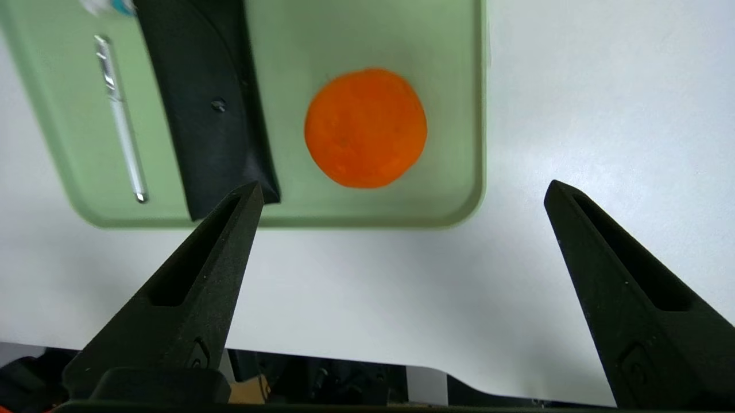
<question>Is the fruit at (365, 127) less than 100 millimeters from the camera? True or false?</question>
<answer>false</answer>
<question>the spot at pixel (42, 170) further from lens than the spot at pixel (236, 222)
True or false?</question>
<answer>true</answer>
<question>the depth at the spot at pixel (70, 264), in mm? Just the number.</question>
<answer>403</answer>
